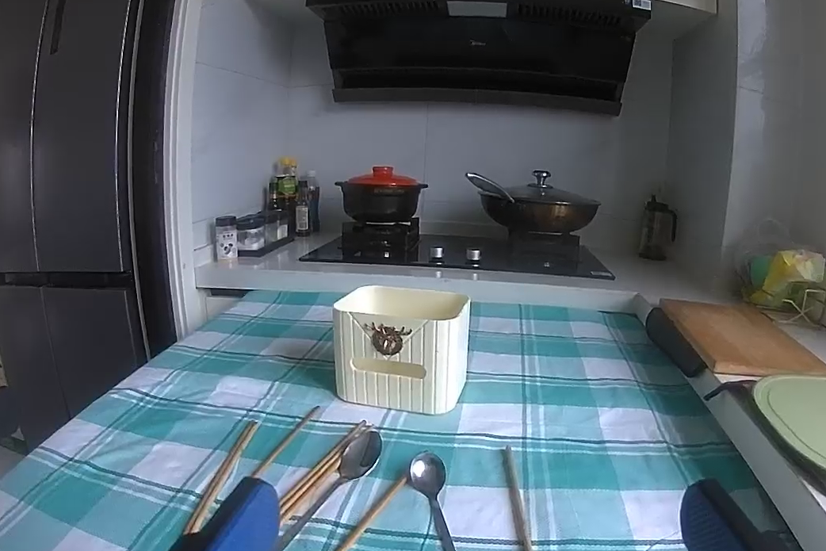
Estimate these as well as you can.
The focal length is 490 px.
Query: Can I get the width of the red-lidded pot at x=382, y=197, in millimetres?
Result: roughly 206 mm
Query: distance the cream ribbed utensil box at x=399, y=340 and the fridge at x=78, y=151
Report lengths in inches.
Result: roughly 43.5 in
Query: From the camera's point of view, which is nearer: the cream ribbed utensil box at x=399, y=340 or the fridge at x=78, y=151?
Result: the cream ribbed utensil box
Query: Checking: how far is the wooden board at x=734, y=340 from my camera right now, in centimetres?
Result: roughly 69.7 cm
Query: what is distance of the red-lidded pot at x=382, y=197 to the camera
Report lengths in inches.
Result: roughly 47.5 in
